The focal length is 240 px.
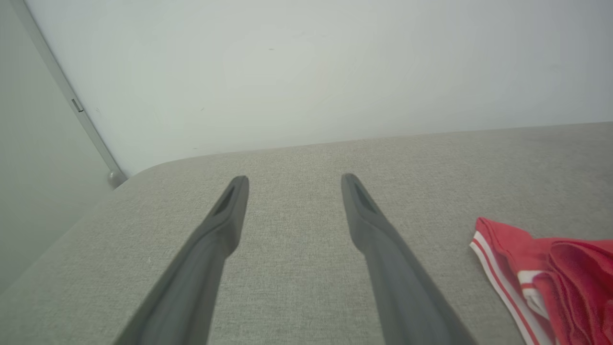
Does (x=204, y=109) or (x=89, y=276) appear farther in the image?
(x=204, y=109)

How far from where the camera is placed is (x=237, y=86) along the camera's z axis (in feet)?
1.914

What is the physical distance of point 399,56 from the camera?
525 mm

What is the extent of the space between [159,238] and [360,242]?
0.274 m

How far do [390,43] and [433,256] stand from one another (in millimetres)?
473

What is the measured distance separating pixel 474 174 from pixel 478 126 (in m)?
0.398

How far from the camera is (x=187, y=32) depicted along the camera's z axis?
0.525m

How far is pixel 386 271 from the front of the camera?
0.214 feet

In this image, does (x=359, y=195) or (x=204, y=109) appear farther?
(x=204, y=109)

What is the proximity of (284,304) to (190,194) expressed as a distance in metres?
0.229

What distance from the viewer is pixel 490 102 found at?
56.4 centimetres

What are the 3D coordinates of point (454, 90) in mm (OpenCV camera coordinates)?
(360, -179, 556)

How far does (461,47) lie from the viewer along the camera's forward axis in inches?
19.97

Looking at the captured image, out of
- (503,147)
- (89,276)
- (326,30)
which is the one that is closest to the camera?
(89,276)

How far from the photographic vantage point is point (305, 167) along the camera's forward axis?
0.368m

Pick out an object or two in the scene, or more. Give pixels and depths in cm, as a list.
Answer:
- pale wall (307, 72): 55.5 cm

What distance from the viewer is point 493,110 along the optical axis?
57.5 centimetres

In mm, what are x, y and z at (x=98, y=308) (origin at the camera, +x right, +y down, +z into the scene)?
(-192, 134, 203)
